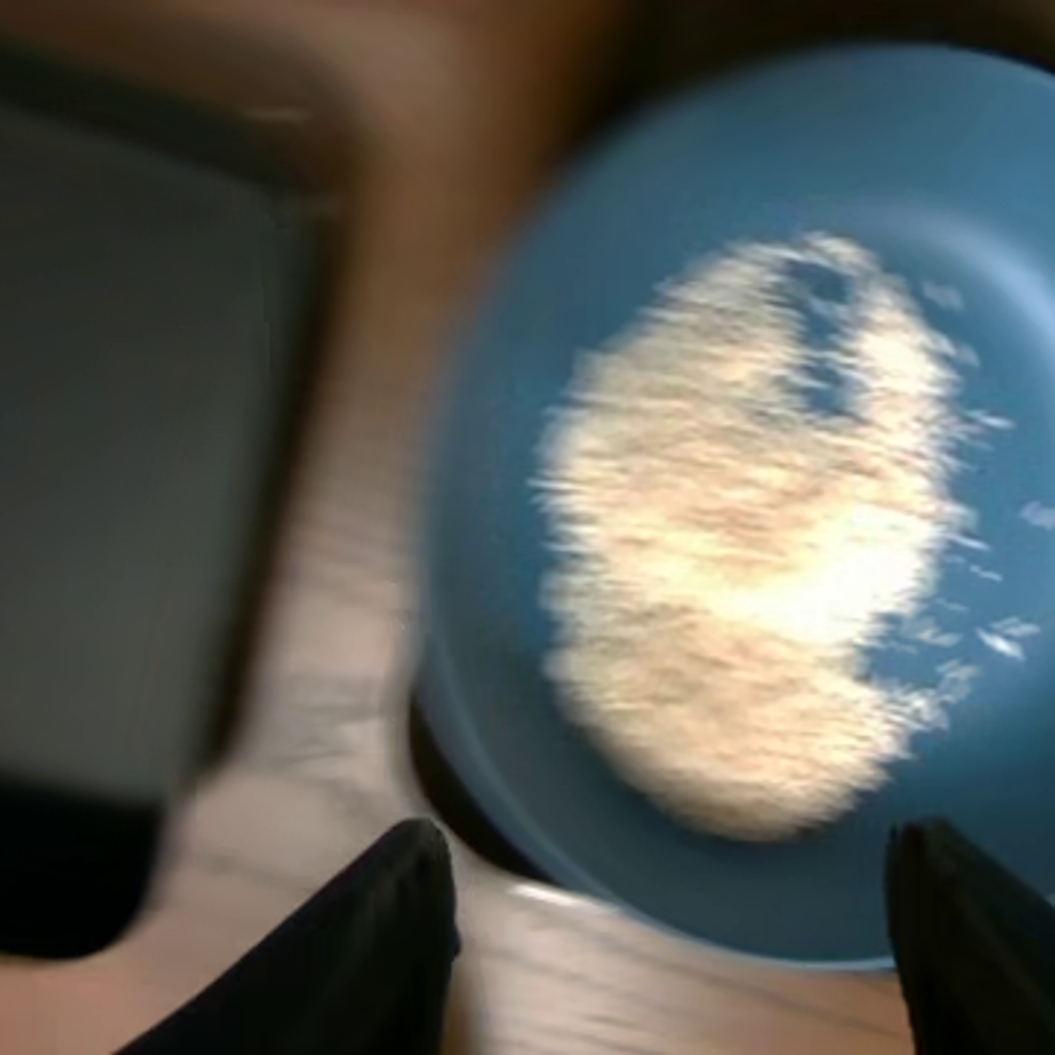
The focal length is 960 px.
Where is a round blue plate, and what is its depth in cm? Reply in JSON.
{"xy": [930, 150], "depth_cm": 21.1}
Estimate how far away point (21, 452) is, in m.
0.222
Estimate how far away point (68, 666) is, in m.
0.232
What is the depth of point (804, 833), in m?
0.251
